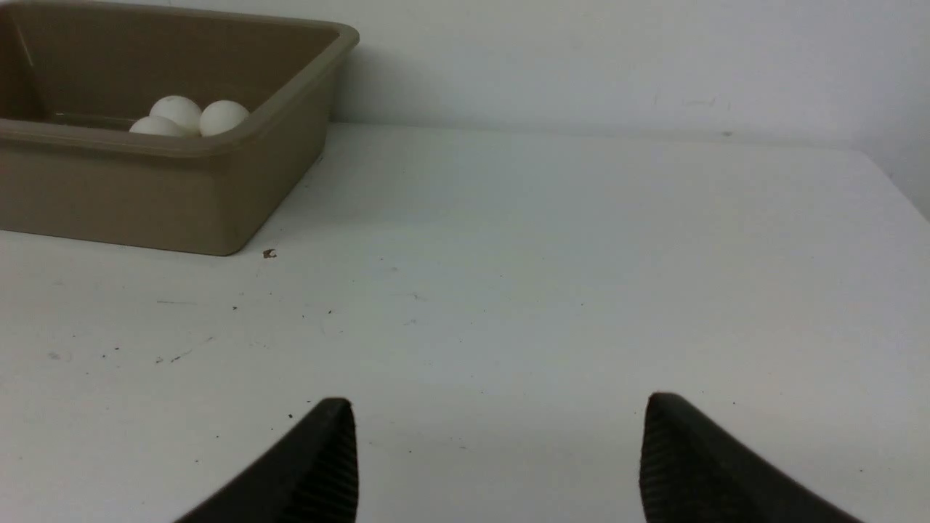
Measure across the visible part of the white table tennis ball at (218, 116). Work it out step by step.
Physical size ≈ 3.6 cm
Edges: (199, 123), (245, 108)
Apparent size = sqrt((245 - 199)^2 + (123 - 108)^2) = 48 px
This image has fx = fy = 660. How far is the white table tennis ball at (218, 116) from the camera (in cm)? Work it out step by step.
Distance = focal length * physical size / apparent size = 660 * 3.6 / 48 = 49.5 cm
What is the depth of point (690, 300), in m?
0.40
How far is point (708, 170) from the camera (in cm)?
53.3
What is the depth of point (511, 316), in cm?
37.8
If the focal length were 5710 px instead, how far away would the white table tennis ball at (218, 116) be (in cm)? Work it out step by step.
Distance = focal length * physical size / apparent size = 5710 * 3.6 / 48 = 428.2 cm
